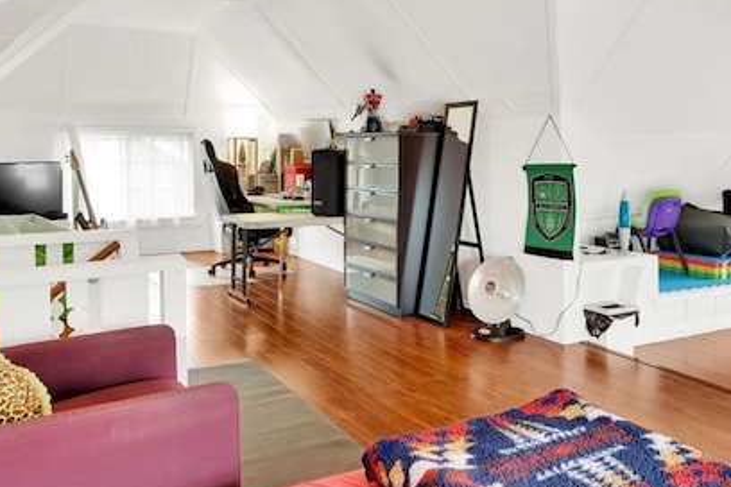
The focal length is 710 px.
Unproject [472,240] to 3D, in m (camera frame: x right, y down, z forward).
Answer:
(0.89, -0.03, 5.88)

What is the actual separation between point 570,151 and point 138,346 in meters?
3.29

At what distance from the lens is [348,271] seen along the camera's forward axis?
6660 mm

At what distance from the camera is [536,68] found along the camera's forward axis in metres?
4.61

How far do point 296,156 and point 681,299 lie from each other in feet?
15.9

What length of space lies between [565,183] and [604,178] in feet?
2.16

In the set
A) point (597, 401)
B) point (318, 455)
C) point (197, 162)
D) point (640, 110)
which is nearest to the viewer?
point (318, 455)

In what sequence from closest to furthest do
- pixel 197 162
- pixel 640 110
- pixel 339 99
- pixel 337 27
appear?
1. pixel 640 110
2. pixel 337 27
3. pixel 339 99
4. pixel 197 162

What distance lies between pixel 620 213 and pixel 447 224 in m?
1.36

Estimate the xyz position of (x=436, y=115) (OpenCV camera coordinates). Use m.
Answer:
(0.61, -1.10, 6.00)

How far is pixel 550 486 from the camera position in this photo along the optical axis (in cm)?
164

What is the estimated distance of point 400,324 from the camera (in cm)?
564

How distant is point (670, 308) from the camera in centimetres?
539

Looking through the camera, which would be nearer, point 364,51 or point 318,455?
point 318,455

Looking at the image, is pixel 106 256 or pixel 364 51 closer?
pixel 106 256

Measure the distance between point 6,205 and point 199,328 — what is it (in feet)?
10.9

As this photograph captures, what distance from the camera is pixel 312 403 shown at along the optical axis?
13.0 feet

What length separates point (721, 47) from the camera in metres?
4.67

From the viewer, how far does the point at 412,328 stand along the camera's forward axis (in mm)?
5525

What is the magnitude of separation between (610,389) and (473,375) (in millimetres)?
799

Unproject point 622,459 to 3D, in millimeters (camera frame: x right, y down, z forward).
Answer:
(637, 531, 1771)

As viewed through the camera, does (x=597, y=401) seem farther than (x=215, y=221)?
No

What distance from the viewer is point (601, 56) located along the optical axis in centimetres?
446
